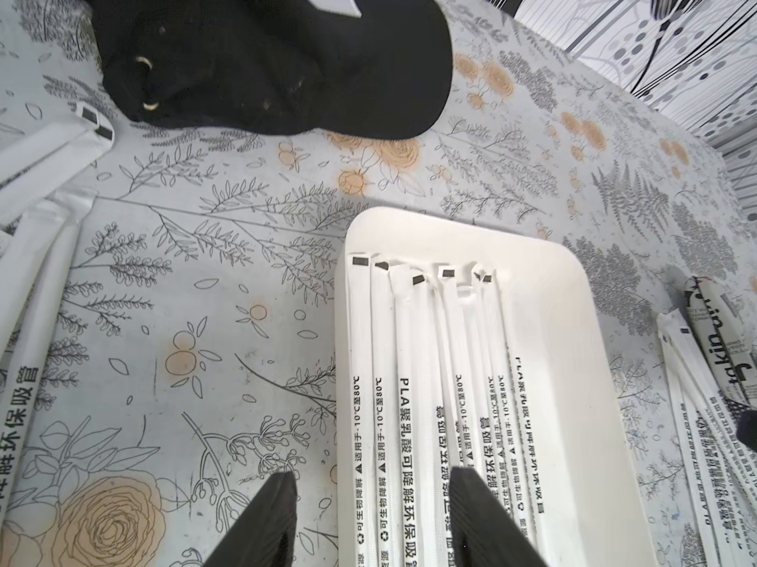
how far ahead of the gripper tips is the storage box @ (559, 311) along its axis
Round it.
Roughly 16 centimeters.

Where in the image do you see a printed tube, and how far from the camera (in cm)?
(721, 342), 33 centimeters

